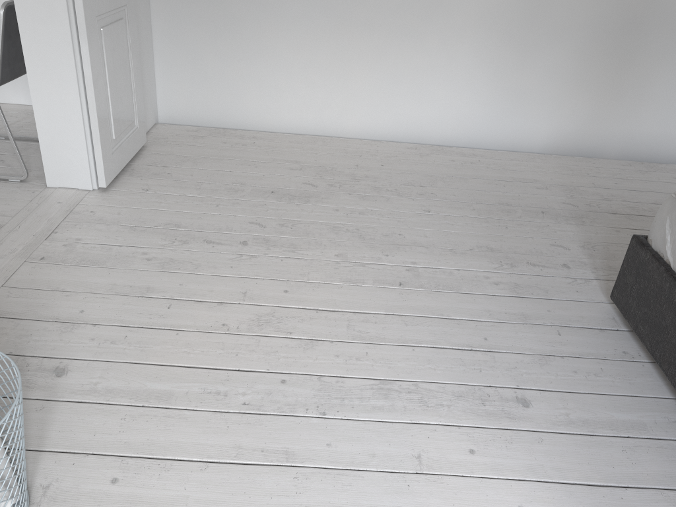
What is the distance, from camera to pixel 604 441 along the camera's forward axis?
1.66m

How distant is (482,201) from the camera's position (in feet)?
10.0

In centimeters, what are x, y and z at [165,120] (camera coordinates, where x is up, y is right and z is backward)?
(85, -112, -379)

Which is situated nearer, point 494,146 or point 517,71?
point 517,71

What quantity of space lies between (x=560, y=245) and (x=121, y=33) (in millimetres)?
2318

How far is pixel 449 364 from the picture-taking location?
1.90 metres

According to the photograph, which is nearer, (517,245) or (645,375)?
(645,375)

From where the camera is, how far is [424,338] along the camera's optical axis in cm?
200

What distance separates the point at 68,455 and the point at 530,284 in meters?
1.75

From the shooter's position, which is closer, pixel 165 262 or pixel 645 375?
pixel 645 375

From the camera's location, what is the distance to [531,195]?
3.19m

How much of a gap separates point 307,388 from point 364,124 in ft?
7.88

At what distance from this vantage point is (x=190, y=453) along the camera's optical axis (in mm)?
1506

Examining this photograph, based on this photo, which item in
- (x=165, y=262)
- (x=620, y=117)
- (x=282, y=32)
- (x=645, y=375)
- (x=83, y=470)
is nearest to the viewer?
(x=83, y=470)

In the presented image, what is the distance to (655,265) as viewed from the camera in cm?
197

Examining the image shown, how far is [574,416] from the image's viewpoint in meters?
1.73

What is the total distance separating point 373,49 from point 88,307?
236cm

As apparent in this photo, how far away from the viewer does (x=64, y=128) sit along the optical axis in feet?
8.69

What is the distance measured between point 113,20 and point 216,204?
985 millimetres

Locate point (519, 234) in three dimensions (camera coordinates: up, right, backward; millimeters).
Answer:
(82, 855, -2761)

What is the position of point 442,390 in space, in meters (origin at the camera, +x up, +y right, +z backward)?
(-0.42, 0.32, -1.78)

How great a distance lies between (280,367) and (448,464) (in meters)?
0.58

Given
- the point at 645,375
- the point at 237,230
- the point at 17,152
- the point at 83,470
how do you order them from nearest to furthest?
the point at 83,470 → the point at 645,375 → the point at 237,230 → the point at 17,152
